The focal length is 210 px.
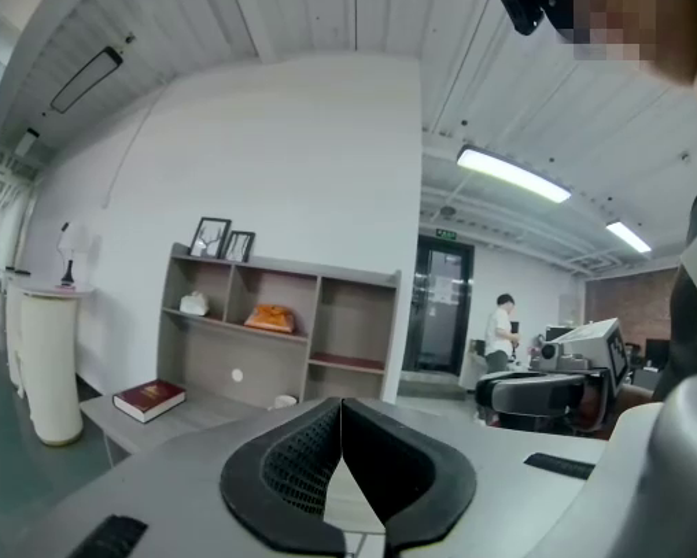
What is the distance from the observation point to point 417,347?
311.1 centimetres

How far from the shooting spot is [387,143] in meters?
0.884

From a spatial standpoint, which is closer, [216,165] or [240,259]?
[240,259]

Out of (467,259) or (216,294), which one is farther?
(467,259)

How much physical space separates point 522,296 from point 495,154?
302.9 cm

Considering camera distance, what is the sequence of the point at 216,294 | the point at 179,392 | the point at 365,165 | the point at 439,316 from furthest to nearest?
the point at 439,316 → the point at 365,165 → the point at 216,294 → the point at 179,392

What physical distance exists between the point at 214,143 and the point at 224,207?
17.79 inches

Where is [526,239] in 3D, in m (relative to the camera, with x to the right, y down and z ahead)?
(3.107, -0.754, 3.054)

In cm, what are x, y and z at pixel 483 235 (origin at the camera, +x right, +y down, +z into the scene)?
(224.5, -76.1, 315.3)

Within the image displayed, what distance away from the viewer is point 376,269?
78.4 cm

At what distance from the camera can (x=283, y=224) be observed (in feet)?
2.673

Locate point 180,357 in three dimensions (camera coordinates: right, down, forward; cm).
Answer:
(-73.8, 33.3, 71.1)

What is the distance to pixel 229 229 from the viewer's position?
2.660 ft

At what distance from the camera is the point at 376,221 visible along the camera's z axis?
0.817 m

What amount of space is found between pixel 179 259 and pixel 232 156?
572 millimetres

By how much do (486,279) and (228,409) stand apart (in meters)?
3.880

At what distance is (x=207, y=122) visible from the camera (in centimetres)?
93.5

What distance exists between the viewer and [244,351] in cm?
73.4

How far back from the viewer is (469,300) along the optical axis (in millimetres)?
3195

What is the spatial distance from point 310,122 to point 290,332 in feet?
3.263

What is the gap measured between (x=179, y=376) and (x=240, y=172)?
0.986 metres

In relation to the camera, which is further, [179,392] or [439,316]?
[439,316]

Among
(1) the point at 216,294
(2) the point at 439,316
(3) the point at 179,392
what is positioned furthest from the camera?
(2) the point at 439,316
